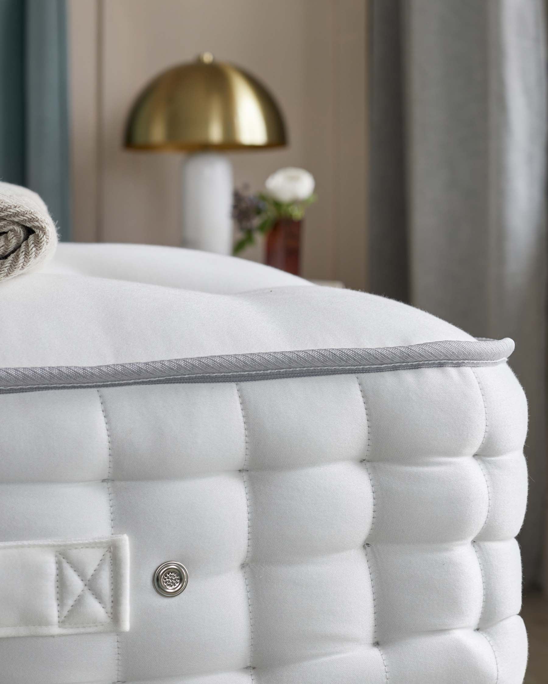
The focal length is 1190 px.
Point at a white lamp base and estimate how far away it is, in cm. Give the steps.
Location: (207, 202)
Endpoints: (205, 152), (209, 250)
Size in the image = √((209 - 205)² + (250 - 152)²) = 98 px
Physical size ≈ 19.2 cm
Depth = focal length × physical size / size in the image = 1190 × 19.2 / 98 = 233.1 cm
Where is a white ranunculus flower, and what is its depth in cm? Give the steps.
Location: (290, 184)
Endpoints: (264, 186), (315, 183)
Size in the image = √((315 - 264)² + (186 - 183)²) = 51 px
Physical size ≈ 9.7 cm
Depth = focal length × physical size / size in the image = 1190 × 9.7 / 51 = 226.3 cm
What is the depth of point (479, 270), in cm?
220.6
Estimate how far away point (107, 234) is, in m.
2.613
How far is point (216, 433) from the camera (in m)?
1.221
